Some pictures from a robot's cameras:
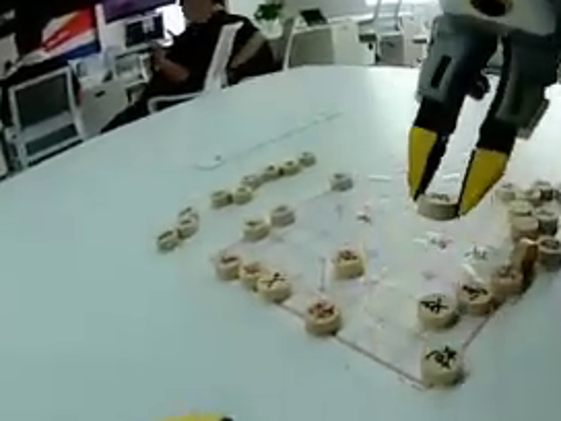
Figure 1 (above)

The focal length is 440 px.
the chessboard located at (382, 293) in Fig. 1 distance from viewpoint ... 31.7 cm
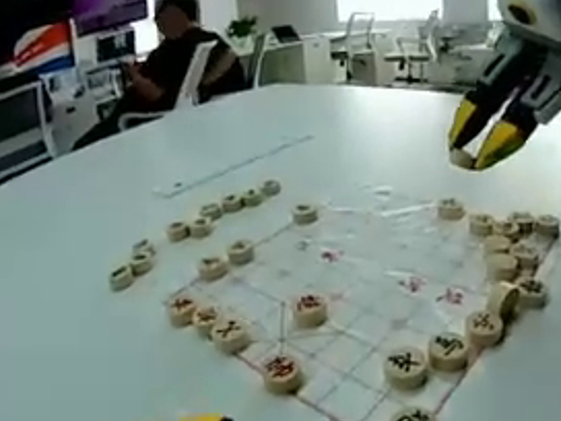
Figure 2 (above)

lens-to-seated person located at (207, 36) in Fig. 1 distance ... 205.8 cm
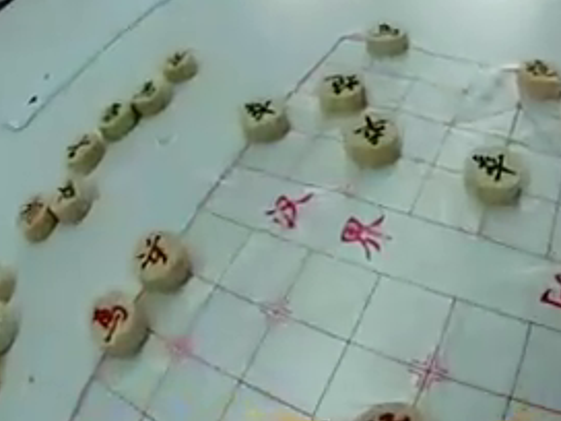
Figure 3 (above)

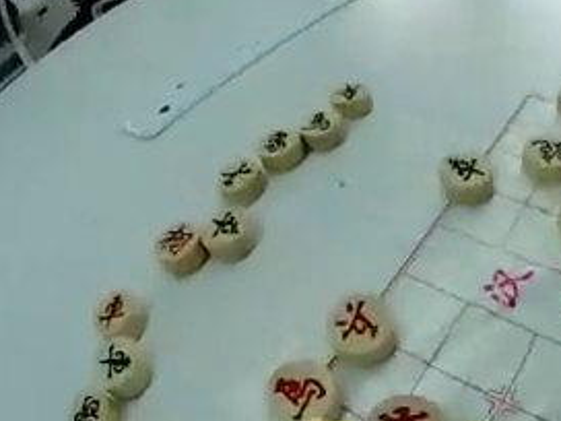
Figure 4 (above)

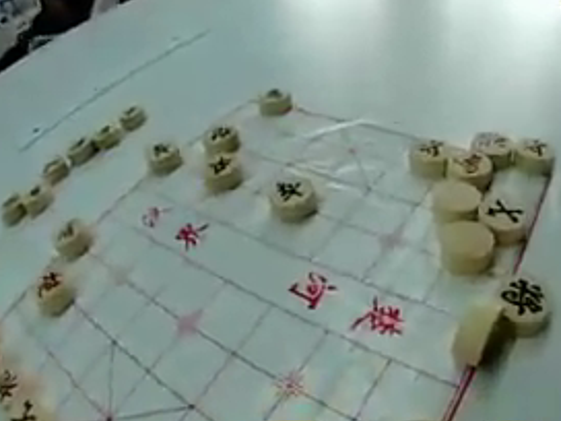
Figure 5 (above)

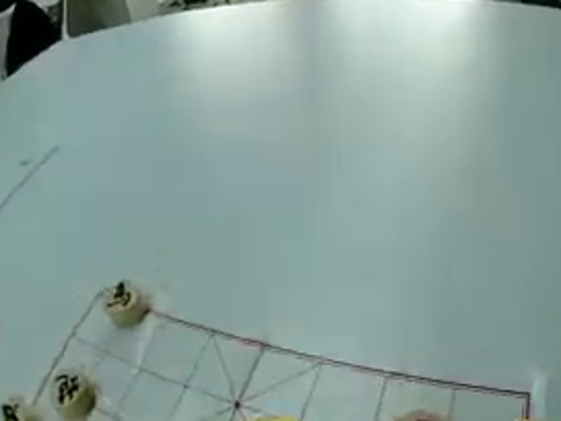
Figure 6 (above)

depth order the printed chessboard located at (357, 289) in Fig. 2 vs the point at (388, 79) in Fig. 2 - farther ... the point at (388, 79) in Fig. 2
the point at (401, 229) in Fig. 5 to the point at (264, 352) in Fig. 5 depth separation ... 3.6 cm
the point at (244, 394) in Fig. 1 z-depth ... 25.7 cm
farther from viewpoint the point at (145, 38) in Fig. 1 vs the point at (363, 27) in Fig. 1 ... the point at (363, 27) in Fig. 1
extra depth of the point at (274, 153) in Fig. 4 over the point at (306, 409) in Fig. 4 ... 10.3 cm
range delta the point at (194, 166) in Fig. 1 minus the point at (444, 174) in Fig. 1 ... 18.9 cm
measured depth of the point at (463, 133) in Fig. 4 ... 23.0 cm
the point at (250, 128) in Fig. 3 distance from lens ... 22.8 cm
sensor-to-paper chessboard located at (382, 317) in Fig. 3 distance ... 15.7 cm
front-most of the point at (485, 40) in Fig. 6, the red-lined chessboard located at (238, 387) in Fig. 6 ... the red-lined chessboard located at (238, 387) in Fig. 6
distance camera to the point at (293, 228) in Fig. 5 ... 23.5 cm
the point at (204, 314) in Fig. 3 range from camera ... 17.8 cm
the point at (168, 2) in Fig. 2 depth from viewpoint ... 197.2 cm
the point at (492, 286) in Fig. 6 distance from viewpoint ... 19.5 cm
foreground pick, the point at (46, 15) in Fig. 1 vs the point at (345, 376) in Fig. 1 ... the point at (345, 376) in Fig. 1
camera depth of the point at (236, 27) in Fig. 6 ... 61.2 cm
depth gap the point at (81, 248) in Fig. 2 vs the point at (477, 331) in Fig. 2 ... 25.1 cm
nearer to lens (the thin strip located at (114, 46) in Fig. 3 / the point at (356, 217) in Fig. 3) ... the point at (356, 217) in Fig. 3
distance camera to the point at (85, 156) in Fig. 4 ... 35.6 cm
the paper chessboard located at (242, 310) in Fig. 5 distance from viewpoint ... 20.1 cm
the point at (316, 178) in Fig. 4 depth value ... 23.9 cm
